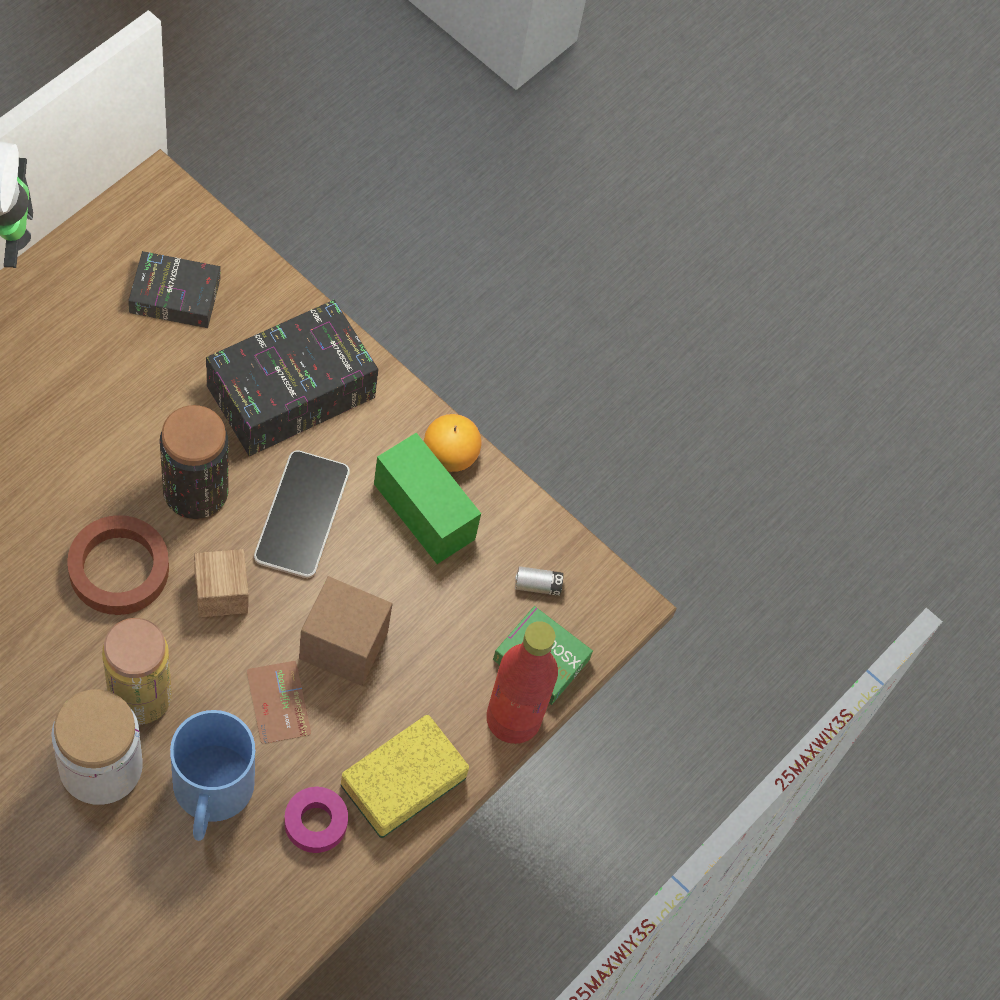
Question: camera to the battery at [539, 581] distance pls
[metres] No need to be exact. Return JSON.
Answer: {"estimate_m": 2.4}

Question: Checking: how far is the battery at [539, 581] from the spot at pixel [332, 406], in metres? No need to be exact. Return JSON.
Answer: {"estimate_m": 0.3}

Question: the depth at the jar at [97, 747], in metres? No need to be exact. Return JSON.
Answer: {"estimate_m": 2.2}

Question: How far does the camera sit from the box at [291, 377], in metres? No need to be exact. Return JSON.
Answer: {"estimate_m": 2.5}

Question: What's the distance to the spot at pixel [188, 737] from the camera position, in metres? No need to be exact. Return JSON.
Answer: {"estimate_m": 2.3}

